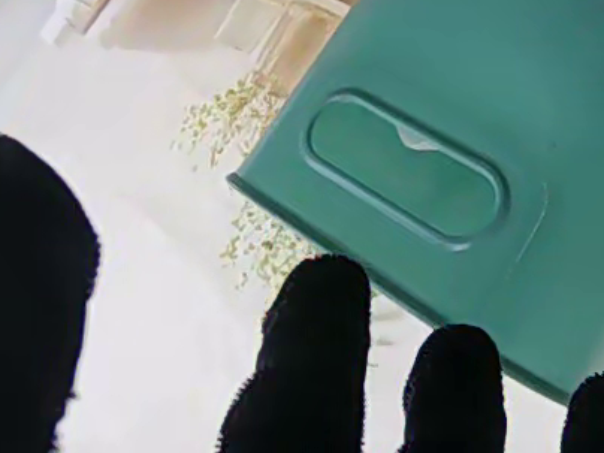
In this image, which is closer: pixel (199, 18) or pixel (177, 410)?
pixel (177, 410)
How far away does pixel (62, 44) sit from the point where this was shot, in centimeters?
106.1 centimetres
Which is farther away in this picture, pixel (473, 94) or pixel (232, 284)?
pixel (232, 284)
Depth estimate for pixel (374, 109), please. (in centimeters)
28.3 centimetres
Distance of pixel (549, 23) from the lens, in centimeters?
26.9 centimetres
